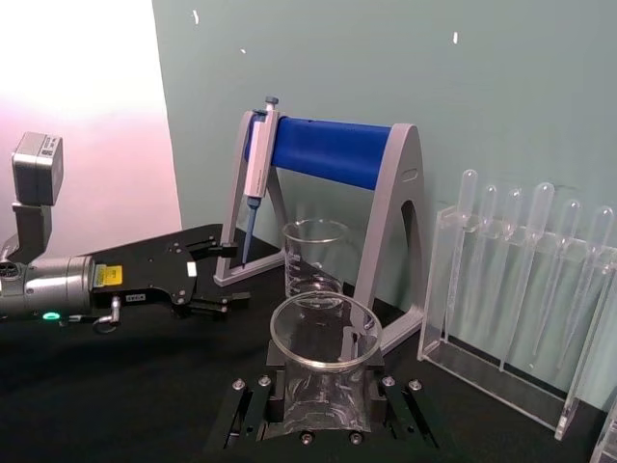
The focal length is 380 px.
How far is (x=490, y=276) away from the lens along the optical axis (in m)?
0.43

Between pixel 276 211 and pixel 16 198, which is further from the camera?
pixel 276 211

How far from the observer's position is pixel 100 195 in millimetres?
969

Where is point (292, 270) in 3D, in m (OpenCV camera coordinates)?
(-0.019, 0.054, 0.529)

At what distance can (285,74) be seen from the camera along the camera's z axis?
625mm

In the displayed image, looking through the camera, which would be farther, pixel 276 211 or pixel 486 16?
pixel 276 211

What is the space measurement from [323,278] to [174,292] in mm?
223

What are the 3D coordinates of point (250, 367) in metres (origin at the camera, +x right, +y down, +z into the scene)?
(-0.065, 0.156, 0.438)

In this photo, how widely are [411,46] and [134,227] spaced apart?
0.87 metres

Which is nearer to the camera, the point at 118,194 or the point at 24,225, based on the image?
the point at 24,225

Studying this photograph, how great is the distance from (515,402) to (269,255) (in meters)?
0.47

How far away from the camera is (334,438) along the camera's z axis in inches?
4.30

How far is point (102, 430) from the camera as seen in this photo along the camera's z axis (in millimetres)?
355

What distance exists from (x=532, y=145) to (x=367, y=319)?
312mm

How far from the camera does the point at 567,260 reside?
0.37m

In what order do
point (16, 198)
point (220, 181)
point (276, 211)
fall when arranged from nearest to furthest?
point (16, 198)
point (276, 211)
point (220, 181)

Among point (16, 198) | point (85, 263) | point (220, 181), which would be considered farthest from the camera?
point (220, 181)

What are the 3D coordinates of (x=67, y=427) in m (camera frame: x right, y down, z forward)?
(-0.227, 0.186, 0.357)

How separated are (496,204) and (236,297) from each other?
27.0cm

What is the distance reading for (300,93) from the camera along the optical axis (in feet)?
2.00

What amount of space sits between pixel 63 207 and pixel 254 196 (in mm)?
661

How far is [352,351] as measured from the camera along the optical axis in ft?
0.57

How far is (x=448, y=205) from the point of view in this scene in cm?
46.3
